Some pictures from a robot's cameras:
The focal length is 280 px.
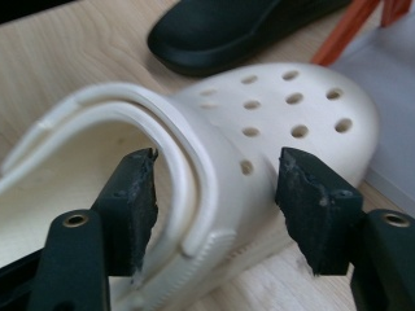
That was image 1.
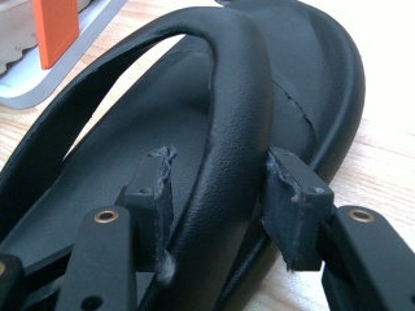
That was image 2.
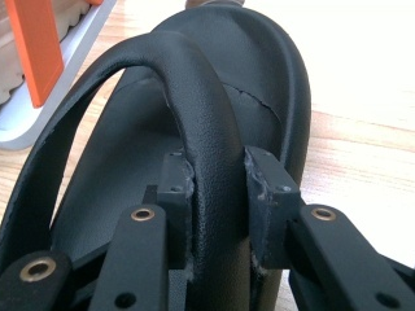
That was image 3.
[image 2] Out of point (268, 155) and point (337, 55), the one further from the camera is point (337, 55).
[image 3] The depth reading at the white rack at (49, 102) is 0.198 m.
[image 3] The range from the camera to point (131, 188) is 0.145 m.
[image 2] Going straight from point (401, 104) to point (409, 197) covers 0.052 m.
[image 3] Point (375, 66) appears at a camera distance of 0.177 m.
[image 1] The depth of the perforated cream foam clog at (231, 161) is 0.097 m.
